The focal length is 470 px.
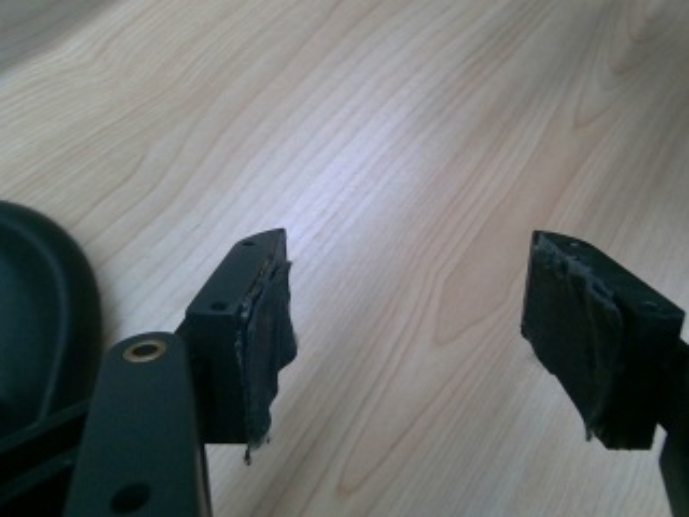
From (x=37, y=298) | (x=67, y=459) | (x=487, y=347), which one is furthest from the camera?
(x=487, y=347)

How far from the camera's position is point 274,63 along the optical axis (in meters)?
0.204

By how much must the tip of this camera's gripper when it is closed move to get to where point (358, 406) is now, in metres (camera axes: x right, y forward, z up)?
(-0.009, 0.043, -0.047)

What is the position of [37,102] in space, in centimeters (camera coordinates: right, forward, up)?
(-11.8, 18.3, 6.0)

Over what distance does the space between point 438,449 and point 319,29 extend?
0.185m

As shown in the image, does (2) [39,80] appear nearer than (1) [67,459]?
No

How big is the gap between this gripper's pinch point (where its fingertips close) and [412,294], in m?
0.062

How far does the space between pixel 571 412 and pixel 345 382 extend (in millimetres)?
81

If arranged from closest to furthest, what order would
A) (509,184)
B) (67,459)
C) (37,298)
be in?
(67,459), (37,298), (509,184)

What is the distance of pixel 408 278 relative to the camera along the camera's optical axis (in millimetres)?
173

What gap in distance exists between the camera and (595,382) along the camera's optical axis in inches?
3.05

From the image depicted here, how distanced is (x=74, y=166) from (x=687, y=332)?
24.4cm

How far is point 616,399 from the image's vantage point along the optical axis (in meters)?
0.074

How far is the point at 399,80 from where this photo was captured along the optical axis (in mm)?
209

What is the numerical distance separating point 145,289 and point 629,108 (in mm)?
232

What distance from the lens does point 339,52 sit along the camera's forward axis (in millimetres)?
211

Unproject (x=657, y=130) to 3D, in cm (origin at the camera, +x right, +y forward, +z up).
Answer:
(15.2, 21.9, 6.2)

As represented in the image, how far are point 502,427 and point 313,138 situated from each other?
131mm

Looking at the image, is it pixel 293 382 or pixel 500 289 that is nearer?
pixel 293 382

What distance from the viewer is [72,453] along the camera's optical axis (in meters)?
0.065

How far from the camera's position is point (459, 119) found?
0.206 meters

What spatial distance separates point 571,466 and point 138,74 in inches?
8.69

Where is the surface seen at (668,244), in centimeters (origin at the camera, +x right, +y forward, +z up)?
(14.0, 19.4, 0.6)

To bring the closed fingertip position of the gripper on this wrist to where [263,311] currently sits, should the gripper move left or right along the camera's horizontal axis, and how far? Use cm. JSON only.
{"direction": "left", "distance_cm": 2.8}

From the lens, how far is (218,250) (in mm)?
168

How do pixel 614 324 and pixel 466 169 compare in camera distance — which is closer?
pixel 614 324

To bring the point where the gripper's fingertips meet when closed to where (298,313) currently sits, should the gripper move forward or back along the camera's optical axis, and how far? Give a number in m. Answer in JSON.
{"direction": "forward", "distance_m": 0.052}
